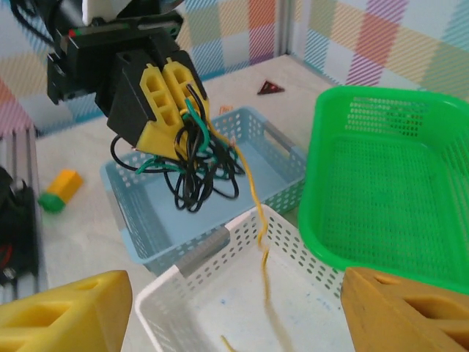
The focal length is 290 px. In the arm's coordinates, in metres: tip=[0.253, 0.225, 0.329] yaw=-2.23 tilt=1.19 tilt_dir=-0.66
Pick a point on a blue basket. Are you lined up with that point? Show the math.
Blue basket: pixel (160, 232)
Spot straight below the gripper: below the image
Offset right in the image ≈ -0.125 m
Offset up in the image ≈ 0.213 m
Image right, in the arm's axes = (cos(yaw), sin(yaw)) = (cos(-2.23), sin(-2.23)) = (-0.612, -0.790)
Image up, in the arm's axes = (-sin(yaw), cos(yaw)) = (0.790, -0.612)
Move = offset right * image right + offset up * image up = -0.125 * (-0.612, -0.790) + 0.213 * (0.790, -0.612) = (0.245, -0.032) m
Goal = tip + move = (0.253, 0.225) + (0.245, -0.032) = (0.498, 0.193) m
Length of the move = sqrt(0.245^2 + (-0.032)^2) = 0.247 m
Lined up (within 0.02 m)? 0.247 >= 0.02, so no
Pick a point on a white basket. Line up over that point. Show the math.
White basket: pixel (206, 298)
Spot straight below the gripper: below the image
Offset right in the image ≈ -0.043 m
Offset up in the image ≈ 0.106 m
Image right, in the arm's axes = (cos(yaw), sin(yaw)) = (cos(-2.23), sin(-2.23)) = (-0.612, -0.790)
Image up, in the arm's axes = (-sin(yaw), cos(yaw)) = (0.790, -0.612)
Move = offset right * image right + offset up * image up = -0.043 * (-0.612, -0.790) + 0.106 * (0.790, -0.612) = (0.110, -0.031) m
Goal = tip + move = (0.253, 0.225) + (0.110, -0.031) = (0.363, 0.194) m
Length of the move = sqrt(0.110^2 + (-0.031)^2) = 0.114 m
Lined up before moving (within 0.02 m)? 0.114 >= 0.02, so no
